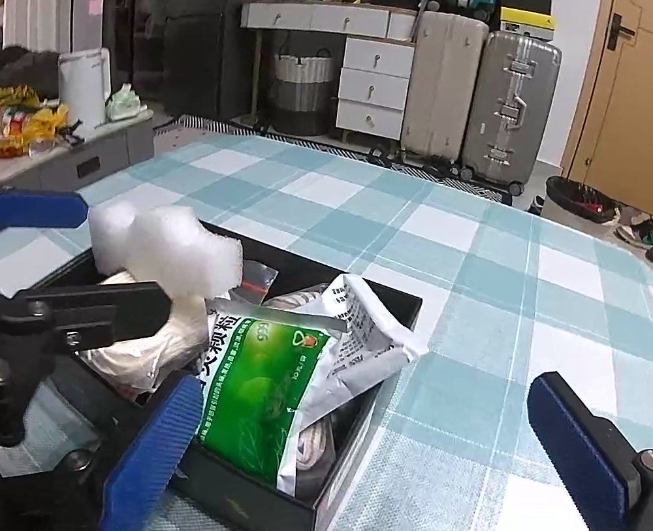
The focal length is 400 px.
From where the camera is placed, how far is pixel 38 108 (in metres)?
0.780

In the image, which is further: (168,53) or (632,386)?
(168,53)

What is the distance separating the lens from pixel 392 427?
0.211 metres

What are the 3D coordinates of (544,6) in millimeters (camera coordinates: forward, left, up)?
(1314, -940, 1170)

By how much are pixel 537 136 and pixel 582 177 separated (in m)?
0.667

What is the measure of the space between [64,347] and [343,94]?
197.9 cm

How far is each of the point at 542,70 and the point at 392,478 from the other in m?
1.738

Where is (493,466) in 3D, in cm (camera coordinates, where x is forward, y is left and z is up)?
(18.8, -9.0, -11.2)

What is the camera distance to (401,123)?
1.812 metres

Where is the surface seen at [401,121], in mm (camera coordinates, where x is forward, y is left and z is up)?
(1811, -352, 689)

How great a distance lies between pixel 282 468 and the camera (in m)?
0.129

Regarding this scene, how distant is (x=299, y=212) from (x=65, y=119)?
0.812 m

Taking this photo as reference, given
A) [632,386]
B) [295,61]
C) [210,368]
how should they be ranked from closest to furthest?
[210,368], [632,386], [295,61]

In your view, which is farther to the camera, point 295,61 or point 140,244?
point 295,61

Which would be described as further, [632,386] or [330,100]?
[330,100]

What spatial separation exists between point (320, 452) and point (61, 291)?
0.361 ft

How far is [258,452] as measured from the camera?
0.442ft

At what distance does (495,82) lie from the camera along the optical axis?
1.498 meters

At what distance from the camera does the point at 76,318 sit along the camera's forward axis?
9.7 cm

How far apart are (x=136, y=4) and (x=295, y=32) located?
1.265m

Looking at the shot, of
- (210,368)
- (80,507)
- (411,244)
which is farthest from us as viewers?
(411,244)

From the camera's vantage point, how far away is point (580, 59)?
1.608 metres

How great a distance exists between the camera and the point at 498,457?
19.3cm
